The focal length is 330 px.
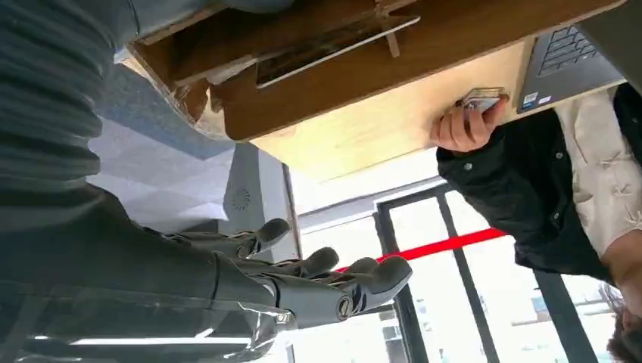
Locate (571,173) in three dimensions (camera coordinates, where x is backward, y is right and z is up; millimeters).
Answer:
(-723, 558, 23)

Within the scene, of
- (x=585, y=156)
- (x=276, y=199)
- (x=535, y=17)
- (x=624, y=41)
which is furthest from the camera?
(x=276, y=199)

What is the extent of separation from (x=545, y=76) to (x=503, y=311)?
120.59 inches

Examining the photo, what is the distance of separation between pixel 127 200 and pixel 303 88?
2633 mm

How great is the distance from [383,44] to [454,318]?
132.39 inches

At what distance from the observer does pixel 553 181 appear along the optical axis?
71.8cm

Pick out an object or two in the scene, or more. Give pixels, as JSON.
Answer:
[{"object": "divider box", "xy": [250, 83]}]

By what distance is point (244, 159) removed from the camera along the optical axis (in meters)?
1.391

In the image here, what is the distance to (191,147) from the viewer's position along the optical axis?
186.7cm

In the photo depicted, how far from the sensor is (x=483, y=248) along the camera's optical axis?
3.075m

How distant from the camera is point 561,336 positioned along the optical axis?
2.613 m

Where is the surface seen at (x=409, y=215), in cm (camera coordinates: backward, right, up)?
(-351.5, 93.9, -33.5)

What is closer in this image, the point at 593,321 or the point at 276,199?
the point at 276,199

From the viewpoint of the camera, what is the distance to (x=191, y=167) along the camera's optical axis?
2104mm

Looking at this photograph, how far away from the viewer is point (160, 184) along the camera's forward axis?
2.252m

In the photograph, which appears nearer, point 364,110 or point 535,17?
point 535,17

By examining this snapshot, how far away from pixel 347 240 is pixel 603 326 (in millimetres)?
2309

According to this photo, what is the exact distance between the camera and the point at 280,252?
1.292 meters
